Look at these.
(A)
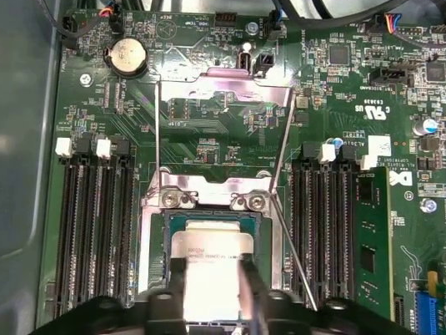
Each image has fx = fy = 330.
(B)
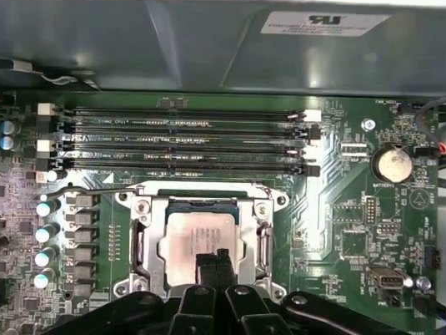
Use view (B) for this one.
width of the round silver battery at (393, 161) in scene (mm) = 24
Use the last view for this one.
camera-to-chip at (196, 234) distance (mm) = 189
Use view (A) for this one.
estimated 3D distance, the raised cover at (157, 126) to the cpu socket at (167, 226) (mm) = 54
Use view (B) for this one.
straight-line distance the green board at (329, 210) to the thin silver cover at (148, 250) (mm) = 110
